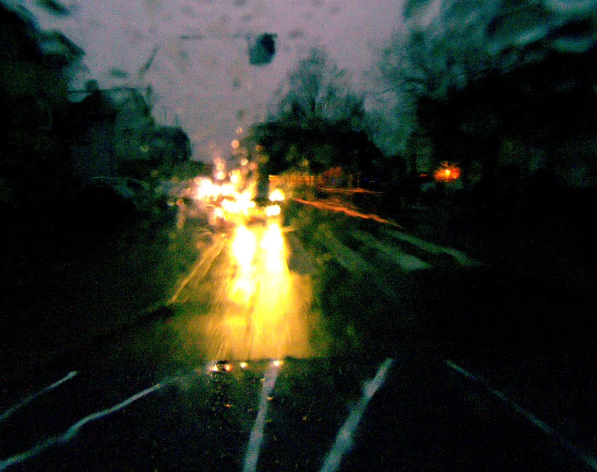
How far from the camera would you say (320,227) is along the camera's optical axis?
39.8ft

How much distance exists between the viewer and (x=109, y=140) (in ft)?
72.9

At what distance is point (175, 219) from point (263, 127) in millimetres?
53098

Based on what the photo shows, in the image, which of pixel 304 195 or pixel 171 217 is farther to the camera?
pixel 304 195

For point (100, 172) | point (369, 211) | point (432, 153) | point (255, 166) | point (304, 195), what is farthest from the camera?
point (255, 166)

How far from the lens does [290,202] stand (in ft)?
85.1

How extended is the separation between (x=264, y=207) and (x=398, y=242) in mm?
7739

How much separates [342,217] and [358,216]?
714mm

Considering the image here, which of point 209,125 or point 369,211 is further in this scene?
point 369,211

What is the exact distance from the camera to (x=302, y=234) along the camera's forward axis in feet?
34.7

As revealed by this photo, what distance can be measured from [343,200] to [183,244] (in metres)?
10.9

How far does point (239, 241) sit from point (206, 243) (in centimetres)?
95

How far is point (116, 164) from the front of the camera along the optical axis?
73.9ft

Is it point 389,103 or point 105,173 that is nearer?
point 389,103

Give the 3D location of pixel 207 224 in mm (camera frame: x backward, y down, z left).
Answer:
(-14313, -502, 3918)

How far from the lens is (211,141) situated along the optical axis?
34.0ft

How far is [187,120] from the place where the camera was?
9878mm

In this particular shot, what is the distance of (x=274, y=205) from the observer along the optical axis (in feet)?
53.2

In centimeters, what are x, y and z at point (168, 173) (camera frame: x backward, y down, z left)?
(-3769, -718, 1503)

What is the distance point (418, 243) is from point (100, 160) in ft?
73.6

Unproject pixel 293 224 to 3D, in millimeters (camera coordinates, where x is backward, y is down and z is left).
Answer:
(-13304, -473, 203)

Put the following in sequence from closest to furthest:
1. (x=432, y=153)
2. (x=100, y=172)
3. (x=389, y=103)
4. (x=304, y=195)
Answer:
1. (x=389, y=103)
2. (x=100, y=172)
3. (x=304, y=195)
4. (x=432, y=153)

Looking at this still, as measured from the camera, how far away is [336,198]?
19.4 meters
